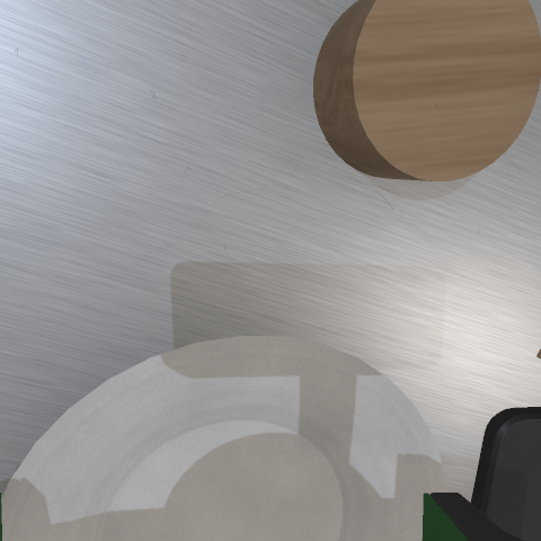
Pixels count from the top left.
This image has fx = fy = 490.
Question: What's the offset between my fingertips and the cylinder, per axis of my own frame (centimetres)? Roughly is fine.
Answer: Shift 6 cm to the right, 12 cm up and 1 cm forward.

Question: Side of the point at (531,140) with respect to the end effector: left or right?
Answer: Right, as far as I can tell.

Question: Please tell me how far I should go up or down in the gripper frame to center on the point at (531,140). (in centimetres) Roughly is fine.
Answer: 11 cm up relative to the gripper axis.

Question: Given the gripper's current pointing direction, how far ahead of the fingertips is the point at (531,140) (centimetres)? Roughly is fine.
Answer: About 5 cm.

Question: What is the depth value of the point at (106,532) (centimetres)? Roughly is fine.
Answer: Roughly 16 cm.

